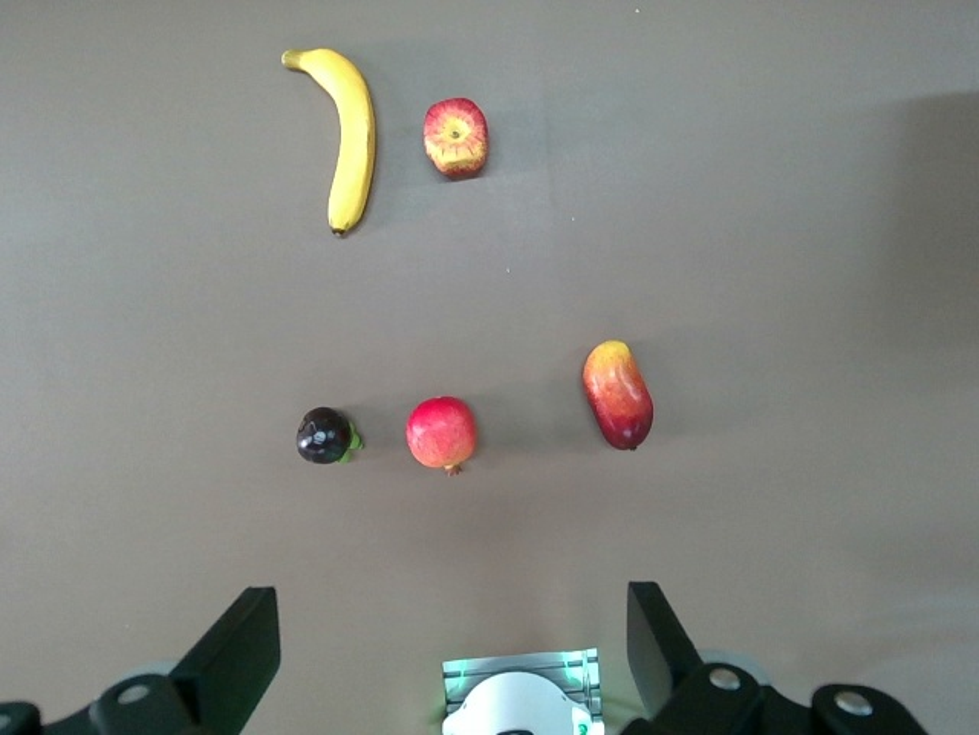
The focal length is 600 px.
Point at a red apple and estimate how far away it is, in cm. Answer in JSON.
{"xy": [456, 133], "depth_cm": 57.4}
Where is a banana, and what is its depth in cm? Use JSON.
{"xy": [325, 65], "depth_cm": 59.6}
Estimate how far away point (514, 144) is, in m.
0.632
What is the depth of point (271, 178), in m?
0.639
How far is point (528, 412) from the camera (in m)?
0.684
